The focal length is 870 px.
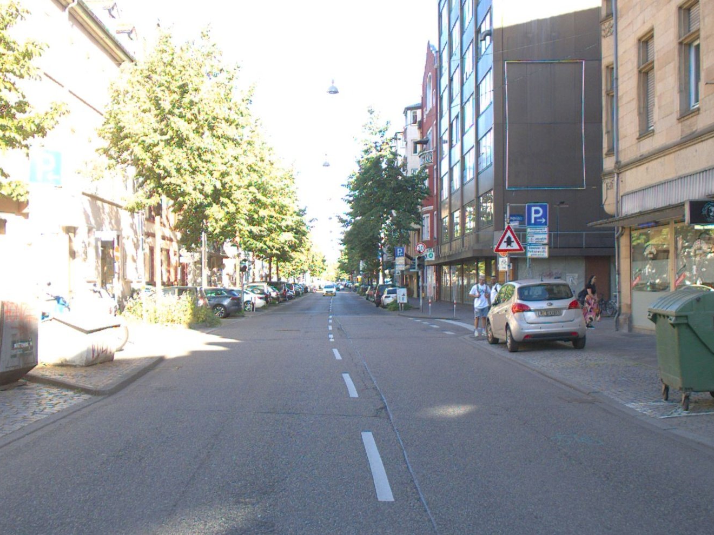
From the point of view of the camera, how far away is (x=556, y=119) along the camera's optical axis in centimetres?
4597

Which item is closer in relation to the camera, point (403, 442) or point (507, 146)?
point (403, 442)

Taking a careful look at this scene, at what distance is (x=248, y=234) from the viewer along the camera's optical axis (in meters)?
61.3

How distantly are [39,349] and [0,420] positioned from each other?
3.77 meters

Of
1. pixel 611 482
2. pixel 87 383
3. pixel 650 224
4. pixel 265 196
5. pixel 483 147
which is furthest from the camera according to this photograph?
pixel 265 196

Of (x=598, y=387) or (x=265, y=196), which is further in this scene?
(x=265, y=196)

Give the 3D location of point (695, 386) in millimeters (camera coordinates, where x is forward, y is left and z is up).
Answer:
(11118, -4271, -1431)

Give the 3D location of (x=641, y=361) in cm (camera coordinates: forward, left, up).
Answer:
(1657, -536, -169)

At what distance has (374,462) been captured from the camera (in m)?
7.54

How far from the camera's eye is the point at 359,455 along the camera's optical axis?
7799mm

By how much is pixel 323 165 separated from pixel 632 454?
39.5 m

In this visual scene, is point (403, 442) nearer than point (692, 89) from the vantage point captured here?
Yes

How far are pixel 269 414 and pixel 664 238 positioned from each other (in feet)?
62.5

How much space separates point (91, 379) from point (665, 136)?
50.9 ft

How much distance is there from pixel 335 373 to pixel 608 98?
52.3 feet

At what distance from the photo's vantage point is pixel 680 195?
21.0 metres

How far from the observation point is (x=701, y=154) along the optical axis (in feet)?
66.0

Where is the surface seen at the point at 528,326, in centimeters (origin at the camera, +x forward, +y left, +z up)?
(2000, -391, -129)

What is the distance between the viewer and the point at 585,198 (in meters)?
45.9

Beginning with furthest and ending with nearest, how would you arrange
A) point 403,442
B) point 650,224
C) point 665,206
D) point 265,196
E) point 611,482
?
point 265,196 → point 650,224 → point 665,206 → point 403,442 → point 611,482

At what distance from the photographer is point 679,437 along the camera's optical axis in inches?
361

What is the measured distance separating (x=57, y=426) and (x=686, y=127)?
16576 millimetres

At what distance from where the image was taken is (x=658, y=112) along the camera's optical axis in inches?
895
